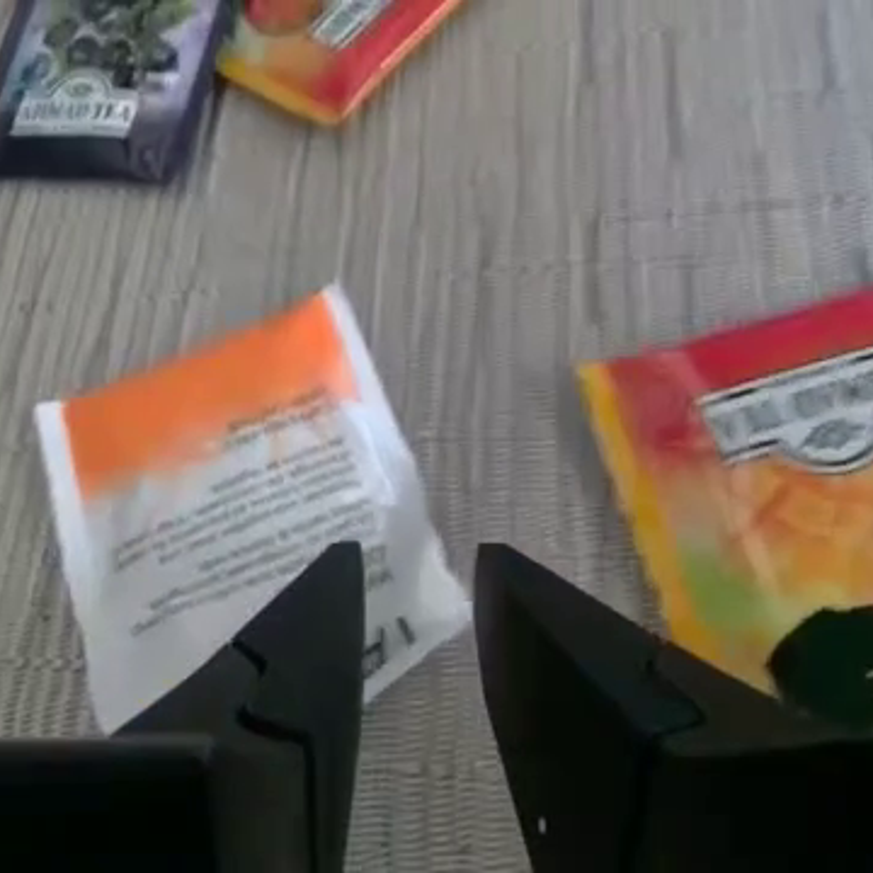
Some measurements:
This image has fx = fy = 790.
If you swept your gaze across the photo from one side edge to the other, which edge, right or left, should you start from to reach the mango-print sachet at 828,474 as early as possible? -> right
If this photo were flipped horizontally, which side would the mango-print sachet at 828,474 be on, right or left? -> left
